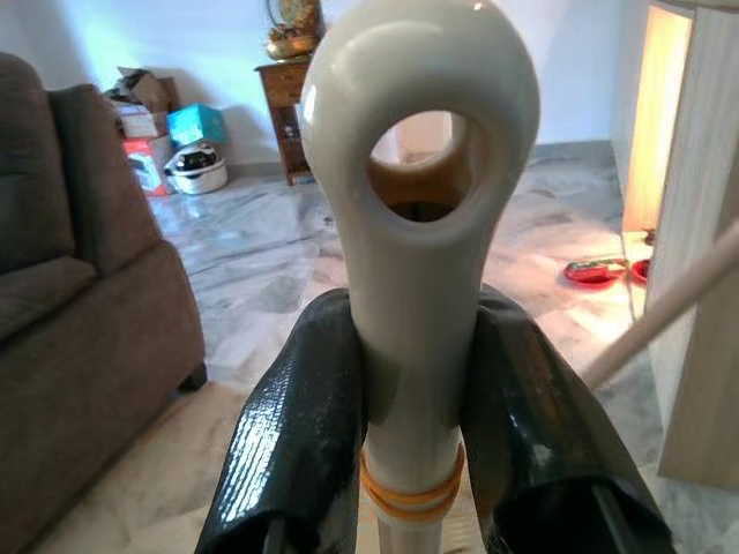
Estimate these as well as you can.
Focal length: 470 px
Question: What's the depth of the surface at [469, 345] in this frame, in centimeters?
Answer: Its depth is about 7.8 cm.

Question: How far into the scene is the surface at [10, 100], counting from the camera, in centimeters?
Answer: It's roughly 82.0 cm from the lens.

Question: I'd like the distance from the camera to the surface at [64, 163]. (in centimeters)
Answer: 90.7 cm from the camera.

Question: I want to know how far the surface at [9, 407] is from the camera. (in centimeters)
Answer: Around 80.9 cm.

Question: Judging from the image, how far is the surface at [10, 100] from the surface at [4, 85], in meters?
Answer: I get 0.026 m.

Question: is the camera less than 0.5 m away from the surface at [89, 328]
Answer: no

